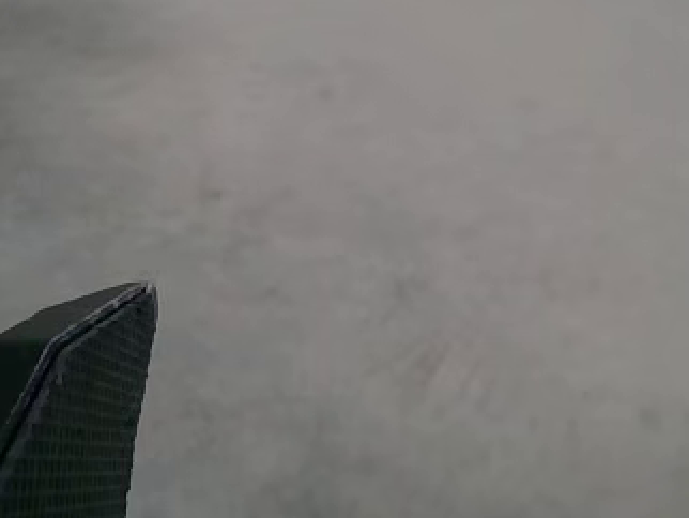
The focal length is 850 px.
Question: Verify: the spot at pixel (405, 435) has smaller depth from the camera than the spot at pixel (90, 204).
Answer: Yes

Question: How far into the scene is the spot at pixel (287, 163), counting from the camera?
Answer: 0.230 metres

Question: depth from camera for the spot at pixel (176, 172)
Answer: 0.226 metres

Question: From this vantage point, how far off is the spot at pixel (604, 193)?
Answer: 0.225 metres

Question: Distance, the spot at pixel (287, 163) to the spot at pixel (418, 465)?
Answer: 0.097 metres

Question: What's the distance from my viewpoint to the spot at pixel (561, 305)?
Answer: 0.196 metres

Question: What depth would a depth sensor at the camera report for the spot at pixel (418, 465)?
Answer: 0.165 metres

